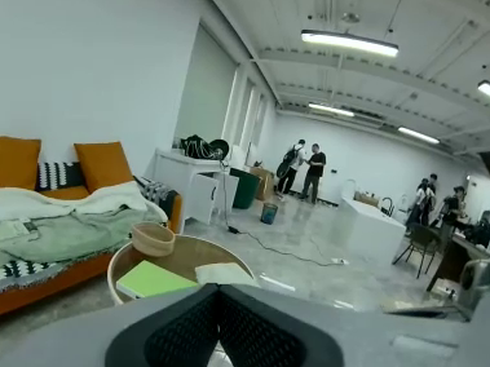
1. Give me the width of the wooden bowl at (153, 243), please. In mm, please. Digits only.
187
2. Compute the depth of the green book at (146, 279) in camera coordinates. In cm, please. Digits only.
61.7
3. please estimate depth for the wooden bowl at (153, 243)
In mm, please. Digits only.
779
